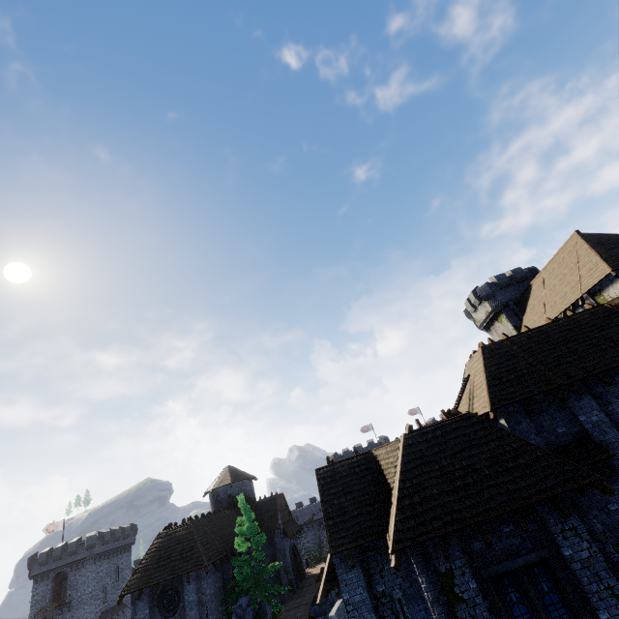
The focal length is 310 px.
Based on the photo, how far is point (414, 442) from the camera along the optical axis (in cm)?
1294

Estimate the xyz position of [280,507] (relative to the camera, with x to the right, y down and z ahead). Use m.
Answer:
(-3.50, 23.49, 36.75)

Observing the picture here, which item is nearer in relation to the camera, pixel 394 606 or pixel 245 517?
pixel 394 606

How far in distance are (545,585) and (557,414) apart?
23.0 ft

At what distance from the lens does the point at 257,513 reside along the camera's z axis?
118ft

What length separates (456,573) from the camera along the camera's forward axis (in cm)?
973

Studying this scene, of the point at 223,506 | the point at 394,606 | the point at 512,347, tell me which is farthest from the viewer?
the point at 223,506

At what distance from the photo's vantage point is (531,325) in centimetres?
3341

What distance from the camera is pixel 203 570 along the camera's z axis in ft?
77.9

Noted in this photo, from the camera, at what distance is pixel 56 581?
49438 mm

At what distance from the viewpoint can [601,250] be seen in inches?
957

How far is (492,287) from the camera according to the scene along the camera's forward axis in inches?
1519

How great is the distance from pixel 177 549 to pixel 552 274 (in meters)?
42.0

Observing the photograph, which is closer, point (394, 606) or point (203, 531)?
point (394, 606)

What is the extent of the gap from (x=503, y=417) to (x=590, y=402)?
3.73 m

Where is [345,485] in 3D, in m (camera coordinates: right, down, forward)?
(1.74, 8.42, 14.84)

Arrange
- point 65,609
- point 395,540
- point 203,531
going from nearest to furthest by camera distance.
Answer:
point 395,540 → point 203,531 → point 65,609

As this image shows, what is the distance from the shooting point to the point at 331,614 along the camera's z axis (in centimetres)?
2186

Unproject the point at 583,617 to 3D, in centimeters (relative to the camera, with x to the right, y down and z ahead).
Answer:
(788, 885, 889)

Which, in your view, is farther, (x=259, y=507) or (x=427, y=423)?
(x=427, y=423)

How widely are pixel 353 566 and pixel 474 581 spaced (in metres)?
4.63

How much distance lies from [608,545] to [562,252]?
2773 centimetres

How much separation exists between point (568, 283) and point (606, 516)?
21.7 m
